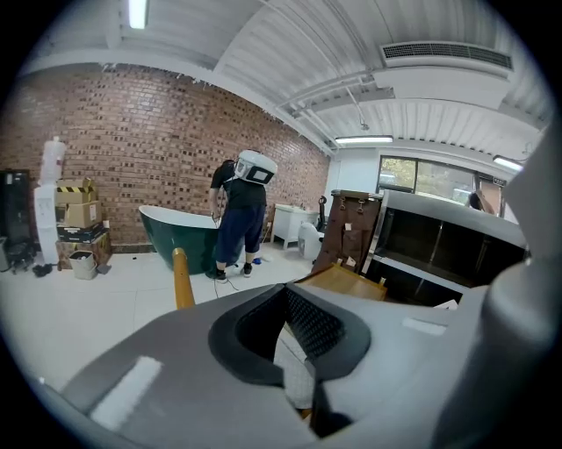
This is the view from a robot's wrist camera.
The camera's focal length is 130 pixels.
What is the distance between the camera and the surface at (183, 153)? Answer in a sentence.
It's 1.36 metres away.
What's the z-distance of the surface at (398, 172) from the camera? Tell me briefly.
2.55 metres, roughly.
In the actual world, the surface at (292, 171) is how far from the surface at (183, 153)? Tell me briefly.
Straight line: 2.03 metres.
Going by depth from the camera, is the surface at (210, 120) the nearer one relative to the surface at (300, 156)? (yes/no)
yes
